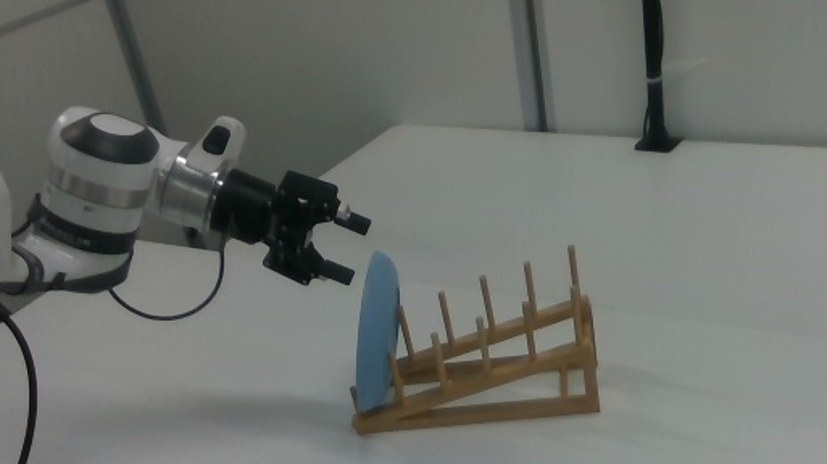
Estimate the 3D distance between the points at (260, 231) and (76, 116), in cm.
22.3
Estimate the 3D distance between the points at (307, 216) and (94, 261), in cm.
22.4
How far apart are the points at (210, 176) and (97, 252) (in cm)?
14.6
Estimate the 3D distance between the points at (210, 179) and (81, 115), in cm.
15.1
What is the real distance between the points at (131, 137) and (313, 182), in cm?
18.9
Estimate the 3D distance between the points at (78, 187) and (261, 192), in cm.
19.2
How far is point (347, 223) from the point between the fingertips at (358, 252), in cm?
5.4
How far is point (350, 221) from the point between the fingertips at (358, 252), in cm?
5.5
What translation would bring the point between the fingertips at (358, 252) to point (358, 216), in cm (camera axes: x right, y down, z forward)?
0.7, -3.5, -4.1
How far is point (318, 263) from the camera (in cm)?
115.8
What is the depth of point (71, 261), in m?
0.983
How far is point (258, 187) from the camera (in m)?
1.086
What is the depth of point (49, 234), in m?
0.984
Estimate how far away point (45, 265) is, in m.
0.942
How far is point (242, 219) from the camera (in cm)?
107.8
